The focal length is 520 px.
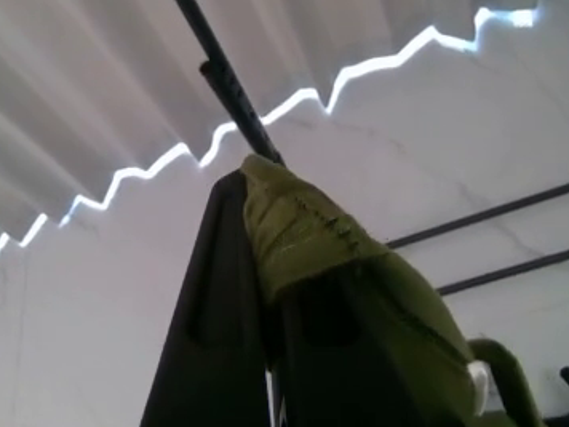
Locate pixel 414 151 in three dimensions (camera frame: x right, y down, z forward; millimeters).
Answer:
(326, -161, 1374)

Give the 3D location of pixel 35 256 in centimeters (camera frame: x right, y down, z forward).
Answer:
(-82.9, 14.6, 162.7)

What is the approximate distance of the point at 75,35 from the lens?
1.23 m

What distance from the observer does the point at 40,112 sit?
4.522 feet

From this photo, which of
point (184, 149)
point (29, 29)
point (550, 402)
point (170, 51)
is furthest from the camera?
point (184, 149)

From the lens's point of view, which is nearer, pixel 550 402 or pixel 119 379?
pixel 550 402

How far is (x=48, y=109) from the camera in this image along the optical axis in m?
1.39

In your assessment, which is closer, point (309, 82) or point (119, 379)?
point (119, 379)

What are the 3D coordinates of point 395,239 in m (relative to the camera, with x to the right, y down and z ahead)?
(0.255, 0.059, 1.264)

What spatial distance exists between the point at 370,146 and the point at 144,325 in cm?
77.5

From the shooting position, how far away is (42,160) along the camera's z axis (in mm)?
1492

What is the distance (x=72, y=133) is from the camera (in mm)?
1477

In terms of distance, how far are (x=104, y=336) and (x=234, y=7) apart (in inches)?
37.49

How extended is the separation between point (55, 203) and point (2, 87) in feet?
1.56

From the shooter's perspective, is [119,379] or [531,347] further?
[119,379]

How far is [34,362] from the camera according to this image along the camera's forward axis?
141.8cm

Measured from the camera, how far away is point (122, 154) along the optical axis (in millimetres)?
1592

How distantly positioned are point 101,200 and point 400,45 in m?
1.04

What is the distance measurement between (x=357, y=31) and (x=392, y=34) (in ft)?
0.32

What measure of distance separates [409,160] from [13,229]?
4.212 ft

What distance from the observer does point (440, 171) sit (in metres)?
1.32

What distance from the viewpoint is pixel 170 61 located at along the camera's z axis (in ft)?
4.54

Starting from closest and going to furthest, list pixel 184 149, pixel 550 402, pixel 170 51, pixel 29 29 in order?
pixel 550 402 → pixel 29 29 → pixel 170 51 → pixel 184 149
